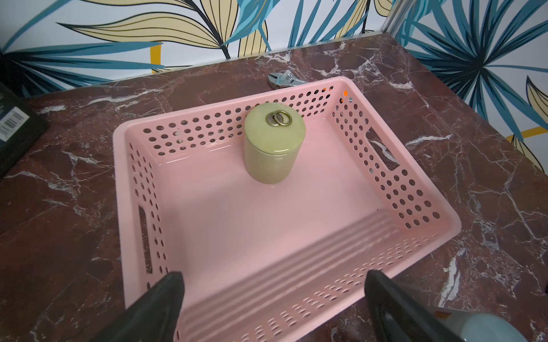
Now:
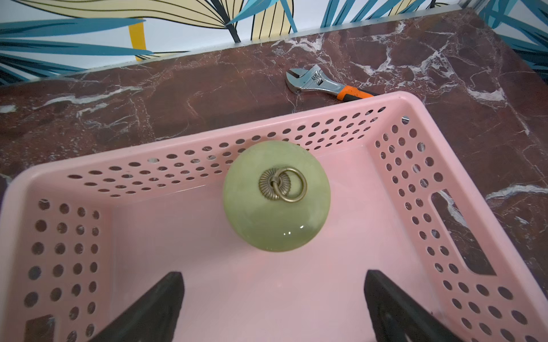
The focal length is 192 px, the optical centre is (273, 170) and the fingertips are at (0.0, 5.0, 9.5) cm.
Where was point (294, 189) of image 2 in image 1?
[285, 121]
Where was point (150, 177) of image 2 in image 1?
[190, 136]
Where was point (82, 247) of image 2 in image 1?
[147, 181]
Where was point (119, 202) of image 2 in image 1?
[161, 161]
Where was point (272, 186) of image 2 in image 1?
[274, 118]
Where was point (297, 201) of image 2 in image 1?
[288, 125]
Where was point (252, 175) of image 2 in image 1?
[261, 116]
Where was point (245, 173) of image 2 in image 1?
[257, 116]
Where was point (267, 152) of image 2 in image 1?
[267, 106]
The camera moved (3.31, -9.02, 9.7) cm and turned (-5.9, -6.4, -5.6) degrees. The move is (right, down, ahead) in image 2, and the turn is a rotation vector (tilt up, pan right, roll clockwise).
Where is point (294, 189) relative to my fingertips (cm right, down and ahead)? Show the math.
Same point in image 1: (285, 121)
Lens distortion: small, but non-square pixels can throw off triangulation
Depth ≈ 13.1 cm
Right of the camera = (x − centre x) × depth ÷ focal length = (294 − 273) × 13.1 ÷ 192 = 1.4 cm
Down from the camera = (y − centre y) × depth ÷ focal length = (189 − 170) × 13.1 ÷ 192 = 1.3 cm
From the fingertips = (right, down, depth) − fingertips = (1.4, 1.3, 13.1) − (0.0, 5.0, 9.5) = (1.4, -3.7, 3.6) cm
Between the fingers? no
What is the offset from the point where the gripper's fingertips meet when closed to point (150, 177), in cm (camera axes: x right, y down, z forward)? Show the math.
Same point in image 1: (190, 136)
Lens distortion: small
Without the rotation = (190, 136) rotated by (5.9, 6.4, 5.6) degrees = (217, 110)
Shift in x = 217 − 150 = 67 px
Pixels from centre = 217 − 273 = -56 px
Depth = (focal length × move right − pixels from centre × move ahead) ÷ shift = (192 × 3.31 − (-56) × 9.7) ÷ 67 = (635.52 − (-543.2)) ÷ 67 = 1178.72 ÷ 67 = 17.6 cm
Right of the camera = (x − centre x) × depth ÷ focal length = (150 − 273) × 17.6 ÷ 192 = -11.3 cm
Down from the camera = (y − centre y) × depth ÷ focal length = (177 − 170) × 17.6 ÷ 192 = 0.6 cm
From the fingertips = (right, down, depth) − fingertips = (-11.3, 0.6, 17.6) − (0.0, 5.0, 9.5) = (-11.3, -4.4, 8.1) cm
Between the fingers? no
